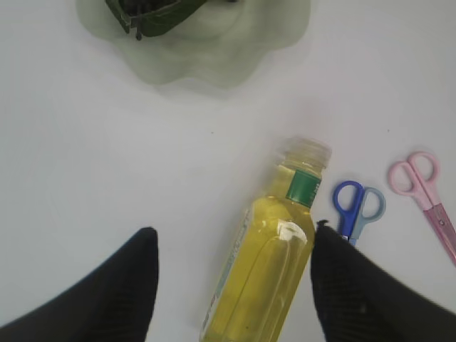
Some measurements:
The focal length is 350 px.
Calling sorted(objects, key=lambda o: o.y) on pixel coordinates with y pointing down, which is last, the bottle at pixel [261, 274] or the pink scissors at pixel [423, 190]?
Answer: the bottle
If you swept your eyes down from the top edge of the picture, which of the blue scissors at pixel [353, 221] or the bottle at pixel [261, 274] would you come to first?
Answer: the blue scissors
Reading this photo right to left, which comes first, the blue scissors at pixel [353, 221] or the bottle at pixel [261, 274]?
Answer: the blue scissors
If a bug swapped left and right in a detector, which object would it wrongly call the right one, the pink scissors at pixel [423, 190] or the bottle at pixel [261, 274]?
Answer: the bottle
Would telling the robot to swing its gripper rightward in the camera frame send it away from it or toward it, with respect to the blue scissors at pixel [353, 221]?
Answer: toward it
